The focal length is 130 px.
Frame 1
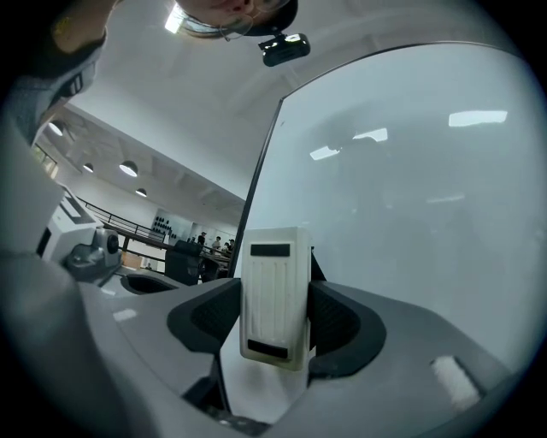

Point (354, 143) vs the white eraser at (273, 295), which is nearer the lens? white eraser at (273, 295)
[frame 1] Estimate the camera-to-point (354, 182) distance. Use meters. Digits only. 0.136
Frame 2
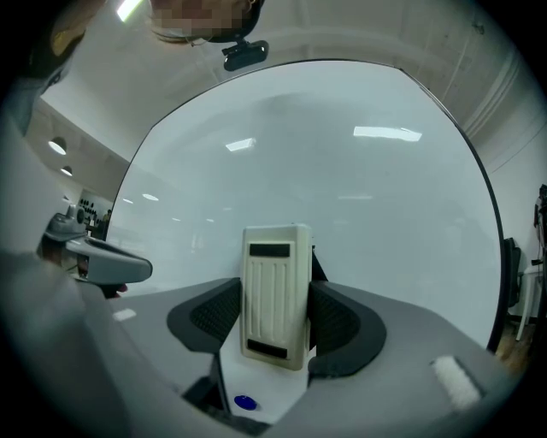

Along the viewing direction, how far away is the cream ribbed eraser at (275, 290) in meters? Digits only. 0.084
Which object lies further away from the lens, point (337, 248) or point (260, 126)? point (260, 126)
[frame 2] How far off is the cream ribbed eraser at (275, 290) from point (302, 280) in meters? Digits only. 0.020
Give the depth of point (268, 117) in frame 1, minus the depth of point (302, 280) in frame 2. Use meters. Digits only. 2.053
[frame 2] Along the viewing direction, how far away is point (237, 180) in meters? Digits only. 0.171
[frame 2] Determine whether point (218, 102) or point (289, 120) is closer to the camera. point (289, 120)
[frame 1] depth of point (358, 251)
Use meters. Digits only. 0.112
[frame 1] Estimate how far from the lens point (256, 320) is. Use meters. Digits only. 0.083
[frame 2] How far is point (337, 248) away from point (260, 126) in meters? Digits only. 0.217
